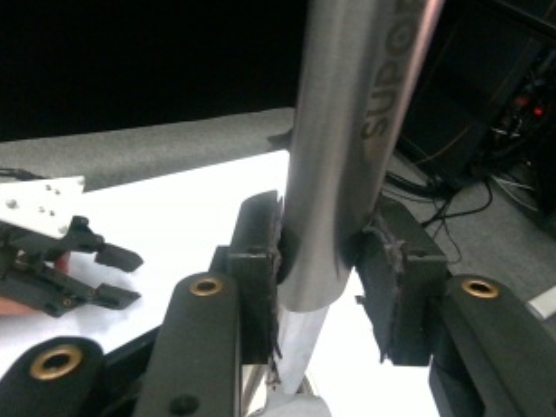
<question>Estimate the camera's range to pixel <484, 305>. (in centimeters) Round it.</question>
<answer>6 cm</answer>
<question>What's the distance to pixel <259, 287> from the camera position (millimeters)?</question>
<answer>78 mm</answer>
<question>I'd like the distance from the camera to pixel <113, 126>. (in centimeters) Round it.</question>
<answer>142 cm</answer>
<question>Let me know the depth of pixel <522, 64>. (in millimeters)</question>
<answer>1249 mm</answer>
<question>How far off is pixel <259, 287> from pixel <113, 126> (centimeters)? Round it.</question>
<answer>150 cm</answer>
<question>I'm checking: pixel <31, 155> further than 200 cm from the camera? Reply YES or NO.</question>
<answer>NO</answer>
